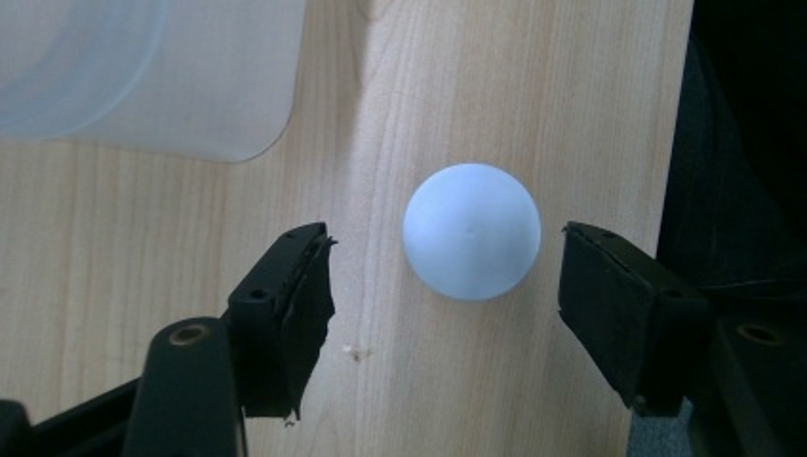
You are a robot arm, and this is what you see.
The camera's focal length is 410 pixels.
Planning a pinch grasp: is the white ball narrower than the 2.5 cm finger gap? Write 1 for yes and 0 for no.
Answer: 0
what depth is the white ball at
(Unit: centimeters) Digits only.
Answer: 12.1
